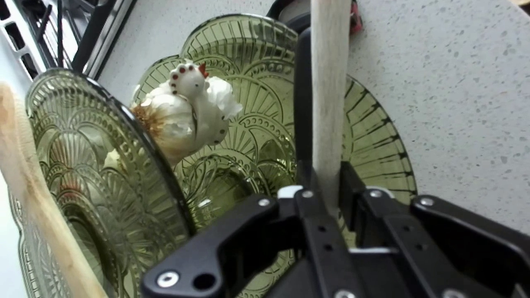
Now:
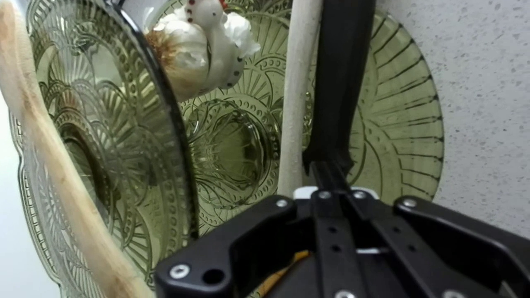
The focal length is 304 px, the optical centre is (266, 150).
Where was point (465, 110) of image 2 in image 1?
[439, 148]
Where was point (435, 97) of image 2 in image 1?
[405, 154]
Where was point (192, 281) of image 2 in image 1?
on the gripper
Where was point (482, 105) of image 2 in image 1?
[454, 143]
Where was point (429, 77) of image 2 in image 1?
[397, 136]
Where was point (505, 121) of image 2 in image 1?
[477, 156]
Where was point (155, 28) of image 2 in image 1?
[142, 103]
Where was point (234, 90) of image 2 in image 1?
[222, 146]
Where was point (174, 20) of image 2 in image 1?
[160, 94]
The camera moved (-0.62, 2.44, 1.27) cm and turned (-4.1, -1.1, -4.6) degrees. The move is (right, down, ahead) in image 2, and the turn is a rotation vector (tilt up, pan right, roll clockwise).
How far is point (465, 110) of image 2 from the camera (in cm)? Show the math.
Same point in image 1: (439, 148)
Lens distortion: small
Without the rotation = (439, 148) rotated by (4.1, 1.1, 4.6) degrees = (448, 140)
Parallax in y = 140 - 110 = 30 px
Pixels from centre = 140 - 150 = -10 px
Depth = (focal length × move down - pixels from centre × move ahead) / parallax = (304 × 2.44 - (-10) × 1.27) / 30 = (741.76 - (-12.7)) / 30 = 754.46 / 30 = 25.1 cm
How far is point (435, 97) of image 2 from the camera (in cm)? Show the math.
Same point in image 1: (405, 154)
Lens distortion: small
Without the rotation = (405, 154) rotated by (4.1, 1.1, 4.6) degrees = (412, 144)
Parallax in y = 144 - 97 = 47 px
Pixels from centre = 144 - 150 = -6 px
Depth = (focal length × move down - pixels from centre × move ahead) / parallax = (304 × 2.44 - (-6) × 1.27) / 47 = (741.76 - (-7.62)) / 47 = 749.38 / 47 = 15.9 cm
